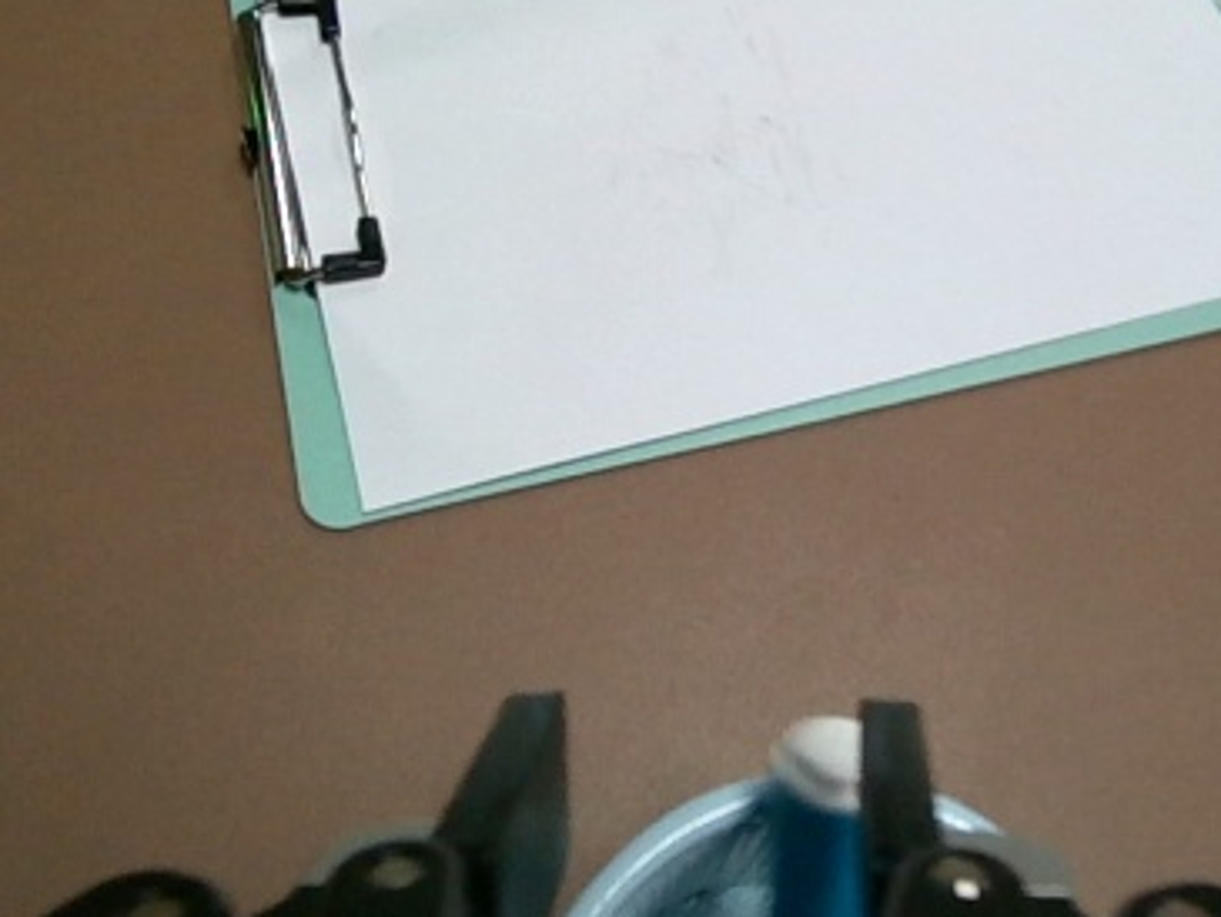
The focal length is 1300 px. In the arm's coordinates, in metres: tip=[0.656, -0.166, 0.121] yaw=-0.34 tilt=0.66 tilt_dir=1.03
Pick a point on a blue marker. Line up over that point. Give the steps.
Blue marker: at (821, 905)
Spot straight below the gripper: (700, 814)
Gap right in the image ≈ 0.016 m
Gap up in the image ≈ -0.012 m
Image right, in the arm's axes = (cos(yaw), sin(yaw)) = (cos(-0.34), sin(-0.34)) = (0.943, -0.333)
Image up, in the arm's axes = (-sin(yaw), cos(yaw)) = (0.333, 0.943)
Move = gap right * image right + gap up * image up = 0.016 * (0.943, -0.333) + (-0.012) * (0.333, 0.943) = (0.011, -0.017) m
New position = tip + move = (0.656, -0.166) + (0.011, -0.017) = (0.667, -0.183) m
Distance to move = sqrt(0.011^2 + (-0.017)^2) = 0.02025 m
Lined up to begin with (within 0.02 m)? 0.02025 >= 0.02, so no
